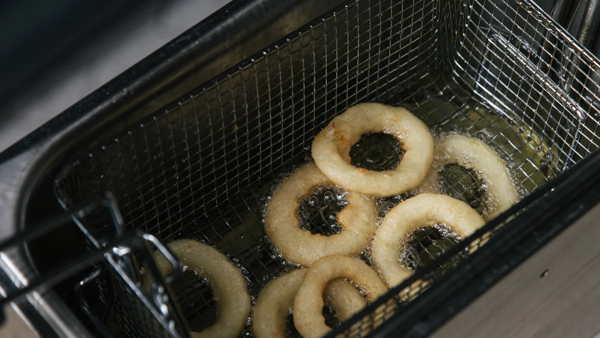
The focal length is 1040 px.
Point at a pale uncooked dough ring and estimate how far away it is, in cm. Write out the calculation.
Pixel: (374, 122)
Opposite edges: (313, 148), (432, 150)
Size in pixels = √((432 − 313)² + (150 − 148)²) = 119 px
Actual size ≈ 8.3 cm
Distance from the camera = focal length × actual size ÷ size in pixels = 1040 × 8.3 ÷ 119 = 72.5 cm
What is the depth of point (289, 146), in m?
0.755
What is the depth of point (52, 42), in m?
0.827
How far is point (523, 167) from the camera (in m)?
0.771
